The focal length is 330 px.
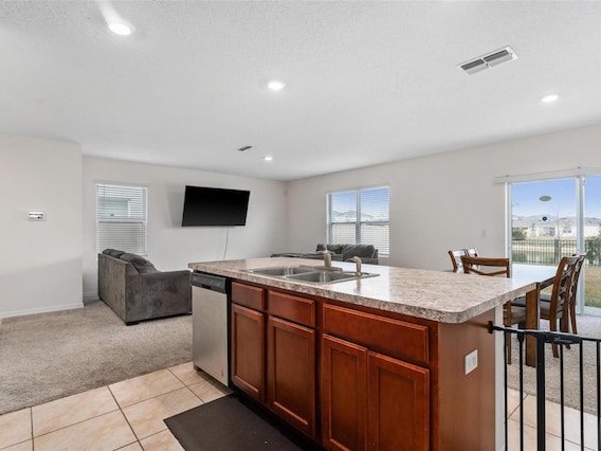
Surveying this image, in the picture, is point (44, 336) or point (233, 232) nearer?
point (44, 336)

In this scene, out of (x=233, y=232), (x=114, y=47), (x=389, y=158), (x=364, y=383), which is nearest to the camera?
(x=364, y=383)

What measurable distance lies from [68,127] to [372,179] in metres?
5.15

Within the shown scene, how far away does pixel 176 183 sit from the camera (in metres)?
7.10

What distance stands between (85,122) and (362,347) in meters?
4.29

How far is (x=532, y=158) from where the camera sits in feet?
15.4

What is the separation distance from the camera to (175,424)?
2.13 m

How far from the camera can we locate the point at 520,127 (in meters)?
4.27

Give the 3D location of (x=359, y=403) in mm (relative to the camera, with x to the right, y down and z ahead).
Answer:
(273, 824, 1542)

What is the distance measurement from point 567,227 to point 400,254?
8.61 feet

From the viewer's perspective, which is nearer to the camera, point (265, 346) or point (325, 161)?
point (265, 346)

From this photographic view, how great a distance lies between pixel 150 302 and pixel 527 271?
5280 mm

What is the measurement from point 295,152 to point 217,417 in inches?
171

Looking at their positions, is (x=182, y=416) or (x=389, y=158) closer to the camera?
(x=182, y=416)

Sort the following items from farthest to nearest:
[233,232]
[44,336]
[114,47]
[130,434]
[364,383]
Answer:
[233,232] > [44,336] > [114,47] > [130,434] > [364,383]

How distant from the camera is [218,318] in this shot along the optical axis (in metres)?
2.58

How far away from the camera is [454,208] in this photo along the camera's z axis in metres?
5.59

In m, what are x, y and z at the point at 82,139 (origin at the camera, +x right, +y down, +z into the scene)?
(-3.13, -1.24, 4.87)

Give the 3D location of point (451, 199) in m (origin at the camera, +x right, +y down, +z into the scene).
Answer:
(2.56, -0.44, 5.63)

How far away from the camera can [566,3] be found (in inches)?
76.9

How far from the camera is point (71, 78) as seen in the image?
2.95 meters

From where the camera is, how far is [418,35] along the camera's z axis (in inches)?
89.4

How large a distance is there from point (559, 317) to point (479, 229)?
8.04 feet
